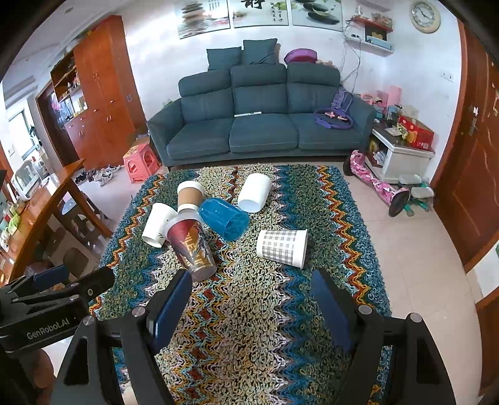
Q: What gripper opening do I need for the blue plastic cup?
A: 2.5 inches, roughly.
Q: Which is nearer in depth, the blue plastic cup or the pink stool at (141, 162)?
A: The nearer one is the blue plastic cup.
Q: Give the true size of the blue plastic cup along its longest axis.
A: That's around 4.3 inches.
Q: Calculate the distance from the blue plastic cup at (220, 215) to the pink stool at (141, 162).
A: Around 69.6 inches, point to point.
